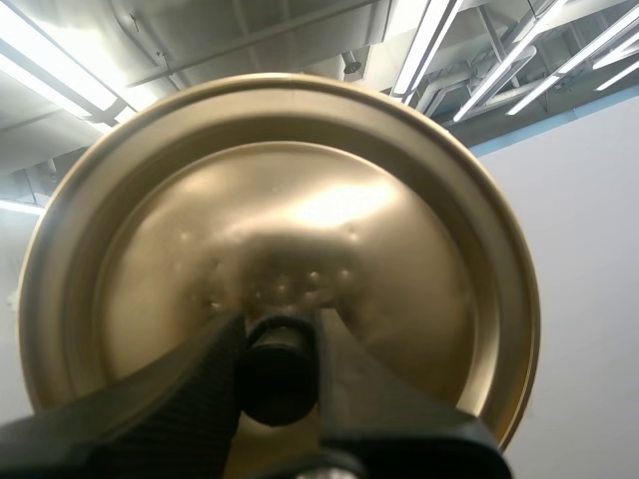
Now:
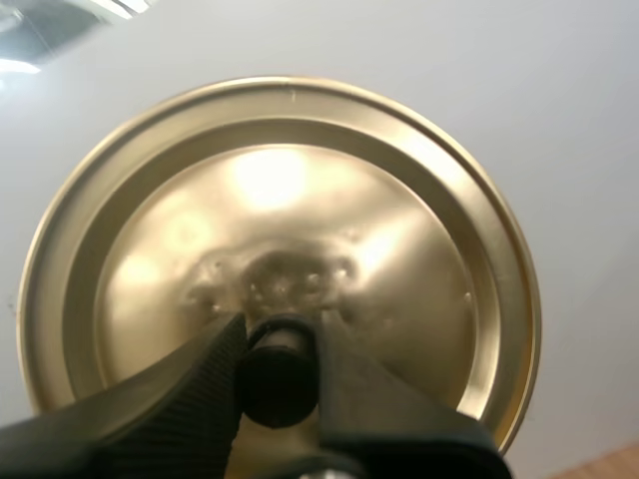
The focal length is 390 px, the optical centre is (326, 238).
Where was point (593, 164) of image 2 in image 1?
[603, 369]
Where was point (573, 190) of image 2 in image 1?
[588, 391]
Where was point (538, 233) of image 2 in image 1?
[562, 428]
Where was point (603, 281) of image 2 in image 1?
out of view
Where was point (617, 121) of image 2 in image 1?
[617, 335]
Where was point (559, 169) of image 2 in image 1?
[573, 371]
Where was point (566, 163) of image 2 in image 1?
[578, 366]
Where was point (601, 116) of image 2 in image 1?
[602, 330]
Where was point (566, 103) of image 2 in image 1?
[570, 317]
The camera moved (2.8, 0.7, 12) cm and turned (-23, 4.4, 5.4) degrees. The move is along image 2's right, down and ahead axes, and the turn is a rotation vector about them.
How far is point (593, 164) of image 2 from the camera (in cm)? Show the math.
Match in image 1: (603, 369)
Lens distortion: small
Without the rotation = (603, 369) rotated by (23, -4.4, -5.4) degrees = (554, 183)
Shift in x = 554 - 593 = -39 px
Pixels from centre = 554 - 326 = 228 px
Depth = (focal length * move right - pixels from centre * move ahead) / shift = (390 * 2.8 - 228 * 12) / (-39) = (1092 - 2736) / (-39) = -1644 / (-39) = 42.2 cm
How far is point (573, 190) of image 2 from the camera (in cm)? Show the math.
Match in image 1: (588, 391)
Lens distortion: small
Without the rotation = (588, 391) rotated by (23, -4.4, -5.4) degrees = (538, 203)
Shift in x = 538 - 573 = -35 px
Pixels from centre = 538 - 326 = 212 px
Depth = (focal length * move right - pixels from centre * move ahead) / shift = (390 * 2.8 - 212 * 12) / (-35) = (1092 - 2544) / (-35) = -1452 / (-35) = 41.5 cm
